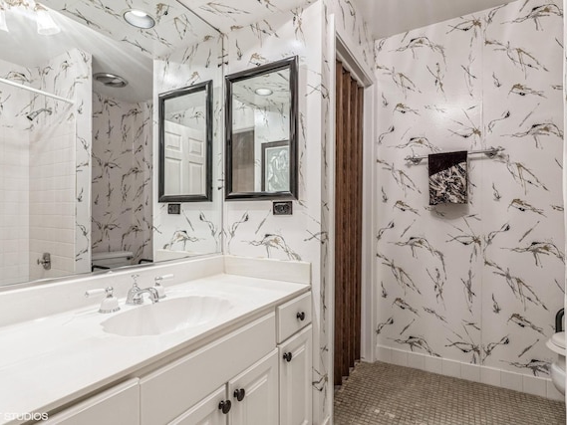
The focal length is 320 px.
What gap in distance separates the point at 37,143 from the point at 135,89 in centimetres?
52

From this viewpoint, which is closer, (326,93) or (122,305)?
(122,305)

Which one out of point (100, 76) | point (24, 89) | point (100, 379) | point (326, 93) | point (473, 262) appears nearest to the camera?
point (100, 379)

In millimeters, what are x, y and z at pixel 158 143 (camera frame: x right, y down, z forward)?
(-623, -344, 1620)

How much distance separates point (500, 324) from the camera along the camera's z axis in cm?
210

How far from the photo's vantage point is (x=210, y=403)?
0.97m

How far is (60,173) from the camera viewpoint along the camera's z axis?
3.95 ft

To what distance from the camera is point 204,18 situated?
1.77 meters

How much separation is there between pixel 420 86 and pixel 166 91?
5.78 feet

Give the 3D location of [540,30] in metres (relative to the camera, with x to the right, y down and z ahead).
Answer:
(1.60, -1.13, 2.00)

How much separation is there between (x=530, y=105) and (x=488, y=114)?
22 cm

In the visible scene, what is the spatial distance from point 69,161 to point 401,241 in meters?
2.12

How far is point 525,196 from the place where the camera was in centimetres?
204

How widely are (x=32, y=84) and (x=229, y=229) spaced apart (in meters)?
1.09

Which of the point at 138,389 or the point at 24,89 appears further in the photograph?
the point at 24,89

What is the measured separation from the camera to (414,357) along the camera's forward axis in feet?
7.76

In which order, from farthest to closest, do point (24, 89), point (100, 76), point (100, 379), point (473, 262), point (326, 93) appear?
point (473, 262) → point (326, 93) → point (100, 76) → point (24, 89) → point (100, 379)

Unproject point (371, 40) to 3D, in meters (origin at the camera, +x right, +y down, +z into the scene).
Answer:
(0.67, -1.31, 2.45)

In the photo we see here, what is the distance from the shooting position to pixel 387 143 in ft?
8.14

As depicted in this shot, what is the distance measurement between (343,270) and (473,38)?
1.81 m

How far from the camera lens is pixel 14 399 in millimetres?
605

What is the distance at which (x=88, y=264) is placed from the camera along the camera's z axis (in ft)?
4.18

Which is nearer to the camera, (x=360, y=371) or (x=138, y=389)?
(x=138, y=389)
